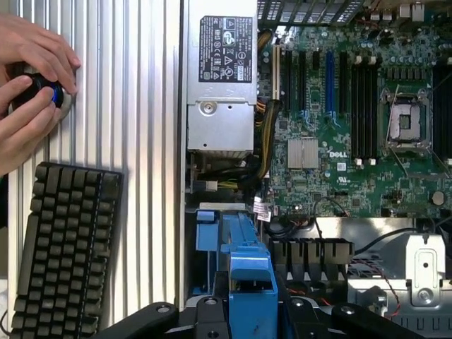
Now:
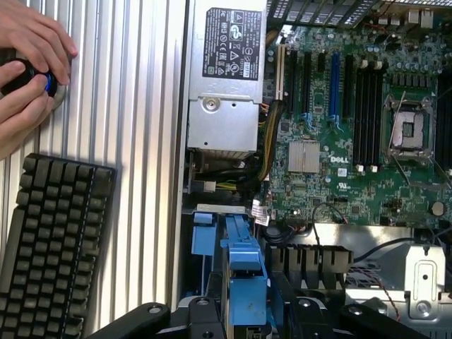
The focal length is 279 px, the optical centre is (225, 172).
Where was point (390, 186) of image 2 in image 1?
[390, 178]
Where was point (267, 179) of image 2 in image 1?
[267, 176]
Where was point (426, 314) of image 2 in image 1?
[428, 301]
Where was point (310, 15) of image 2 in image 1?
[303, 15]
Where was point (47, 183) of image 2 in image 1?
[58, 190]
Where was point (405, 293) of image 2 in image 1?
[407, 281]
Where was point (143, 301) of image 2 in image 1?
[153, 298]
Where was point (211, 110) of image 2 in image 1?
[209, 113]
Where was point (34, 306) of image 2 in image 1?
[51, 306]
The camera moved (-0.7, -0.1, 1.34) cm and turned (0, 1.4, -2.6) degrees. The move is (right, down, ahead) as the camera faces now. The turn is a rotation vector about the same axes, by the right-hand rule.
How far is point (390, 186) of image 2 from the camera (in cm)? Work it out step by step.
Same point in image 1: (390, 178)
Lens distortion: small
With the camera's turn undone = (390, 178) rotated by (0, -1.4, 2.6) degrees = (380, 185)
Disparity in x = 380 - 390 = -10 px
Pixels from centre = 380 - 225 = 155 px
Depth = (focal length * move right - pixels from centre * move ahead) / disparity = (279 * (-0.7) - 155 * 1.34) / (-10) = (-195.3 - 207.7) / (-10) = -403 / (-10) = 40.3 cm
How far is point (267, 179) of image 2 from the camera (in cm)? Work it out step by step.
Same point in image 1: (267, 176)
Lens distortion: small
With the camera's turn undone = (267, 176) rotated by (0, -1.4, 2.6) degrees = (260, 178)
Disparity in x = 260 - 267 = -7 px, too small to triangulate
Estimated depth ≈ 34.0 cm
